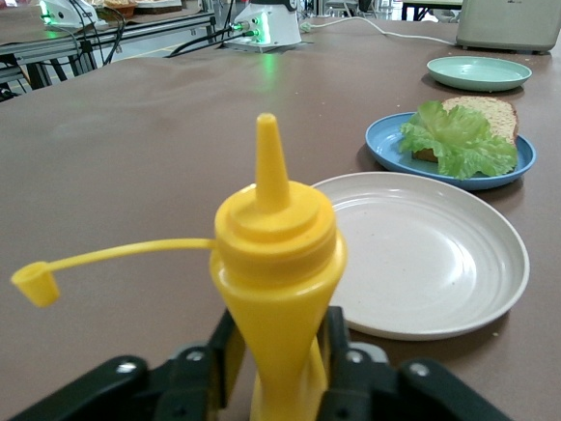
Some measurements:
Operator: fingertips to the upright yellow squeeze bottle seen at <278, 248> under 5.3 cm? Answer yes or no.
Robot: no
